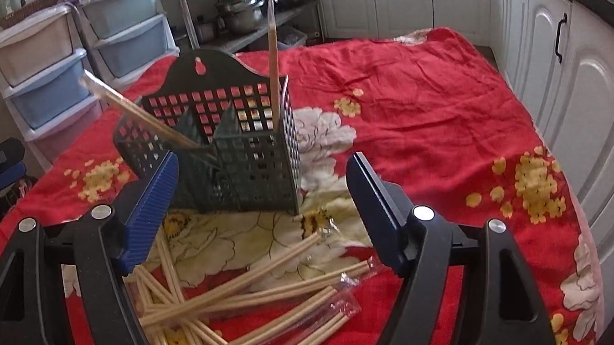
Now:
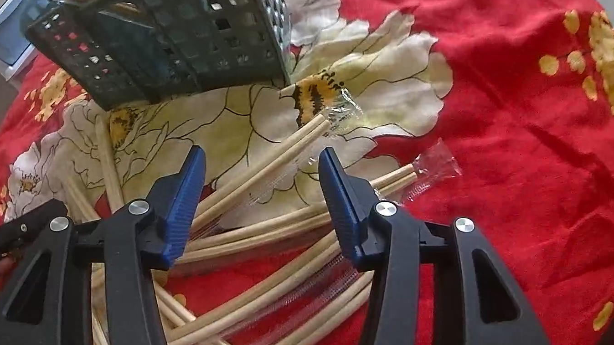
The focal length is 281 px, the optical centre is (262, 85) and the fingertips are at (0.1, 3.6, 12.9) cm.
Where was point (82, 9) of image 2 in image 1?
[176, 149]
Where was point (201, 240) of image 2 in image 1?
[237, 296]
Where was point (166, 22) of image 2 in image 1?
[231, 171]
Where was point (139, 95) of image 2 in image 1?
[192, 206]
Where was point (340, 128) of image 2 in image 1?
[326, 240]
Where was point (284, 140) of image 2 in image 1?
[293, 245]
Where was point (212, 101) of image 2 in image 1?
[248, 219]
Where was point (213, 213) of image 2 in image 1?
[247, 282]
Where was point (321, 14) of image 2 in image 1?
[322, 169]
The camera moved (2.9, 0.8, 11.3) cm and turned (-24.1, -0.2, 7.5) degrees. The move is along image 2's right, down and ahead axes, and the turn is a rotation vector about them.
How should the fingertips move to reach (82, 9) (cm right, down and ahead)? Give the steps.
Same point in image 1: (176, 149)
Lens distortion: too large to triangulate
Depth by eye ≈ 13.7 cm
Right of the camera ≈ -10.6 cm
Down from the camera ≈ -4.5 cm
Offset = (right, down, depth) − fingertips = (-10.6, -4.5, 13.7) − (0.1, 3.6, 12.9) = (-10.7, -8.1, 0.8) cm
Between the fingers? no
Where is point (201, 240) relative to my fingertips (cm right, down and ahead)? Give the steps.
Same point in image 1: (237, 296)
Lens distortion: too large to triangulate
Depth by eye ≈ 12.1 cm
Right of the camera ≈ -3.0 cm
Down from the camera ≈ 7.6 cm
Offset = (right, down, depth) − fingertips = (-3.0, 7.6, 12.1) − (0.1, 3.6, 12.9) = (-3.1, 4.0, -0.8) cm
Between the fingers? no
